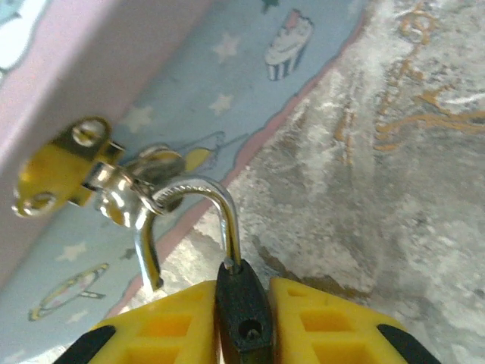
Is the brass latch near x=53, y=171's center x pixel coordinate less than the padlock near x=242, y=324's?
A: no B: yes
B
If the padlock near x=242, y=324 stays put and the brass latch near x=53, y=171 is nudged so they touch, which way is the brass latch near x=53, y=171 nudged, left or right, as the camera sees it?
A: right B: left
A
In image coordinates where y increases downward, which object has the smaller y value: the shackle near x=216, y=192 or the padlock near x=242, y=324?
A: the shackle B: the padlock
A
